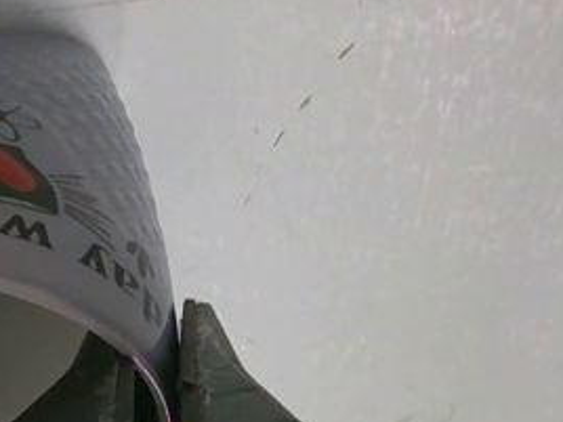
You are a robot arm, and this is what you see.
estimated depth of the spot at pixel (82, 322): 4 inches
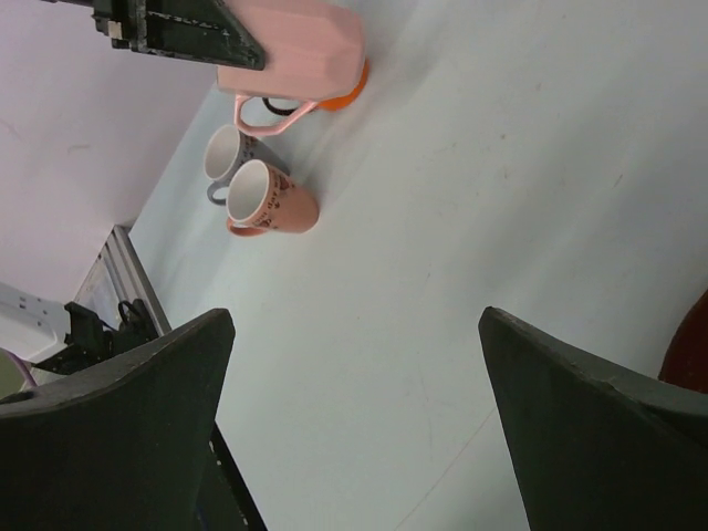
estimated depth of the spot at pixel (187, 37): 11 inches
